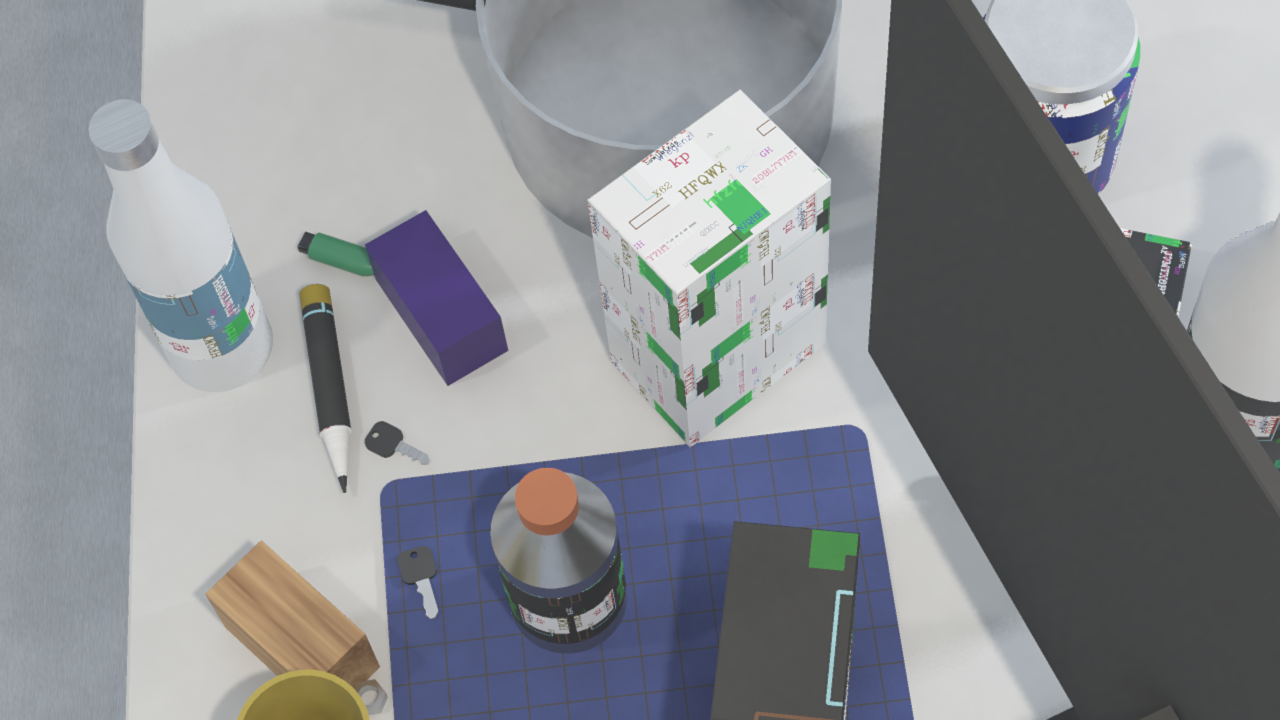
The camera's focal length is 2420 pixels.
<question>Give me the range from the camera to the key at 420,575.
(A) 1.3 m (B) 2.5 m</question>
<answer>A</answer>
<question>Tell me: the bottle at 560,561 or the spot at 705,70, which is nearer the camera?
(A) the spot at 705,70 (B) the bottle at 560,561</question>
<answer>B</answer>
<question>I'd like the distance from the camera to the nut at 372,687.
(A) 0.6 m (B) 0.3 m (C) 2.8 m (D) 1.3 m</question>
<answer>D</answer>
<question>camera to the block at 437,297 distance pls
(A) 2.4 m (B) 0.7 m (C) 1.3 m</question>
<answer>C</answer>
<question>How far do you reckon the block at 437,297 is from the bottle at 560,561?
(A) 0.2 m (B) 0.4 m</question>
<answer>A</answer>
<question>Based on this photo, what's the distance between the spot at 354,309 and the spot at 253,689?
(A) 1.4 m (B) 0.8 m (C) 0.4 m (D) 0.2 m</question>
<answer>D</answer>
